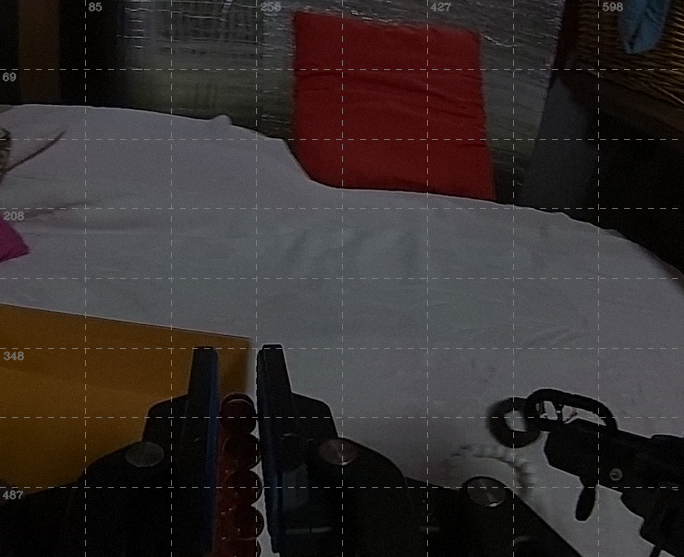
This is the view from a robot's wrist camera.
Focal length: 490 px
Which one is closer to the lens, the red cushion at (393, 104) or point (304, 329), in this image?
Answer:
point (304, 329)
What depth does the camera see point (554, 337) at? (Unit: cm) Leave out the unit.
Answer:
45.9
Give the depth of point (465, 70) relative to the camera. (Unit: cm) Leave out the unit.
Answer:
93.7
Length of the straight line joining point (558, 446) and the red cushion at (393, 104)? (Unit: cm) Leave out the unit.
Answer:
79.3
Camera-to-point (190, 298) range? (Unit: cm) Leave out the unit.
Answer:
42.1
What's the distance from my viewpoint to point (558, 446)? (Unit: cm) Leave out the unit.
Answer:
18.6
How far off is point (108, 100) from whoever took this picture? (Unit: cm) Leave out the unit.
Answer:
95.5
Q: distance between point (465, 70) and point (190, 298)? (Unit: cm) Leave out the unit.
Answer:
79.4
